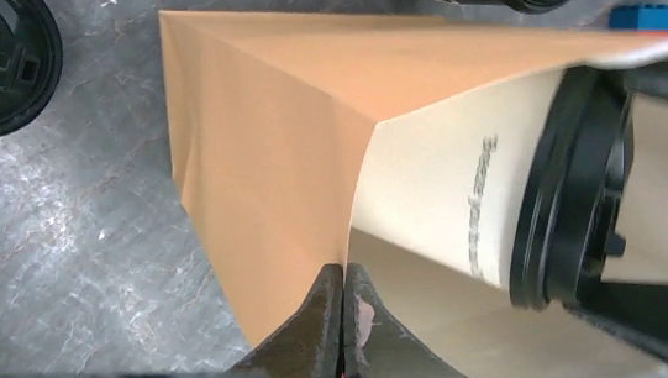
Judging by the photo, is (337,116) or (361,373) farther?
(337,116)

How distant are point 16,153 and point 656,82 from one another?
13.56 inches

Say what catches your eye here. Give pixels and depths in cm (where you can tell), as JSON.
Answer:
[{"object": "desk", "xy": [41, 230], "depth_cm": 35.0}, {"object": "paper bag", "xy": [250, 156]}]

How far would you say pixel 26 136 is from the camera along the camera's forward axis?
0.336m

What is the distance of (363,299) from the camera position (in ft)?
0.361

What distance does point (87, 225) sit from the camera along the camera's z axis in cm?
36.0

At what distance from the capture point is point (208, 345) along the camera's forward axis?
413 mm

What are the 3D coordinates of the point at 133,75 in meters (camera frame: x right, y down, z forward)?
(-0.130, -0.073, 0.352)

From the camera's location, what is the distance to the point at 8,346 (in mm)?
357

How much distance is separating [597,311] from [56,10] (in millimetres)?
333

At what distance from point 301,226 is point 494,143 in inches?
2.41

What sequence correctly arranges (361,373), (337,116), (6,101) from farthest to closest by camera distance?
(6,101) → (337,116) → (361,373)

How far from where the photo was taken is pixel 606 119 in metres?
0.144

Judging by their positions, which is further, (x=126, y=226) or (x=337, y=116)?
(x=126, y=226)

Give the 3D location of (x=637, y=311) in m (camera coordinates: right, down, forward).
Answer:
(0.102, 0.041, 0.173)

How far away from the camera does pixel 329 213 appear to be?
14.3cm

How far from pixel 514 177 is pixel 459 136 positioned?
19 mm

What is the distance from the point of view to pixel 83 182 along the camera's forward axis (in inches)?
13.94
